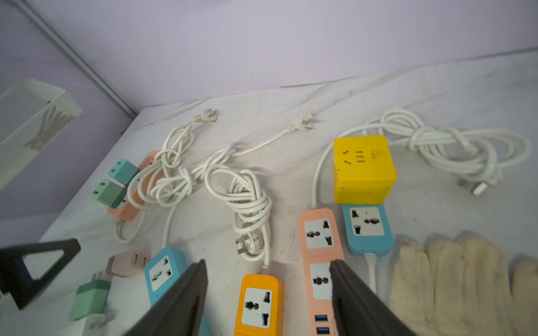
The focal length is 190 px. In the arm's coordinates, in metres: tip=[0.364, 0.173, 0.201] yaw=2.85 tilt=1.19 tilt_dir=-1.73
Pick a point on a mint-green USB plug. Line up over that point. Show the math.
Mint-green USB plug: at (109, 194)
Spot straight below the gripper: (309, 306)
Error right in the picture ~ -0.371 m
Error up in the picture ~ 0.176 m
Picture right, in the arm's axes = (cos(yaw), sin(yaw)) = (cos(2.85), sin(2.85)) = (-0.958, 0.287)
Picture up, in the arm's axes = (-sin(yaw), cos(yaw)) = (-0.287, -0.958)
Move = error right * picture right + error up * picture up = -0.371 * (-0.958, 0.287) + 0.176 * (-0.287, -0.958) = (0.305, -0.275) m
Goal = tip + move = (0.364, 0.173) + (0.305, -0.275) = (0.669, -0.102) m
Length of the move = sqrt(0.305**2 + (-0.275)**2) = 0.411 m
Lined up before moving (within 0.02 m)? 0.411 >= 0.02, so no
